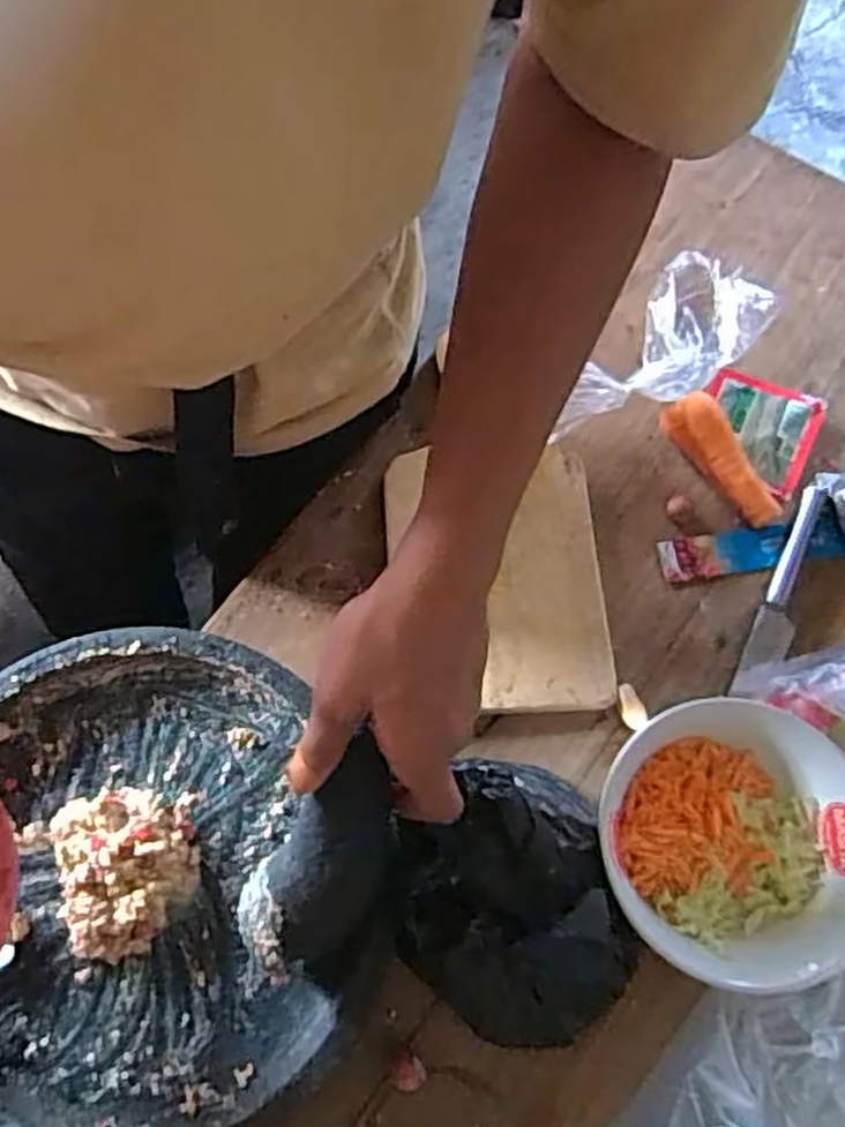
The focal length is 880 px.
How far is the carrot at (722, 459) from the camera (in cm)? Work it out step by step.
Edge pixels: (683, 398), (763, 527)
Real size ≈ 10.5 cm
Size in pixels = √((763 − 683)² + (527 − 398)²) = 152 px
Depth = focal length × real size ÷ size in pixels = 880 × 10.5 ÷ 152 = 60.8 cm
